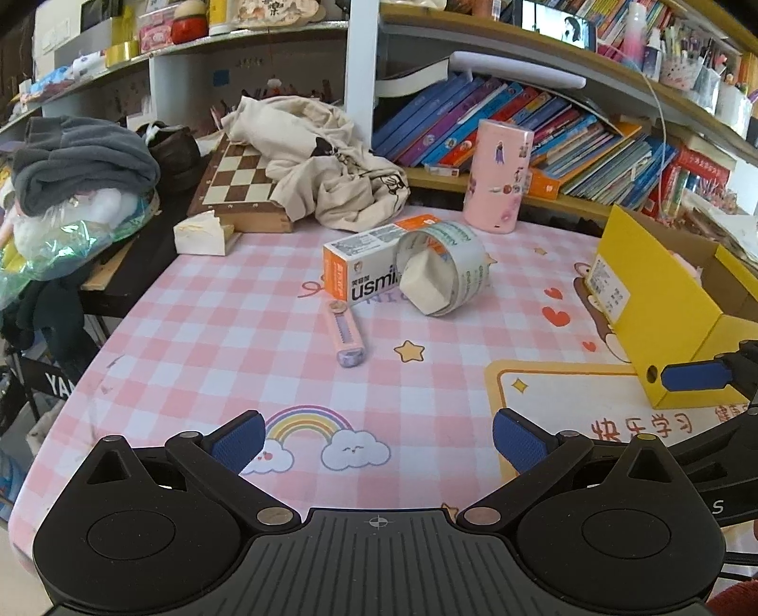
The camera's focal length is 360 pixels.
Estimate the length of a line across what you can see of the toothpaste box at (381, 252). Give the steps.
Physical size ≈ 6.3 cm
Edges: (374, 229), (392, 287)
Size in the image = √((392 - 374)² + (287 - 229)²) = 61 px
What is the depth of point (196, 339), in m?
0.297
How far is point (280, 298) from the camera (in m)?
0.349
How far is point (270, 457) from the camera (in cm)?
21.9
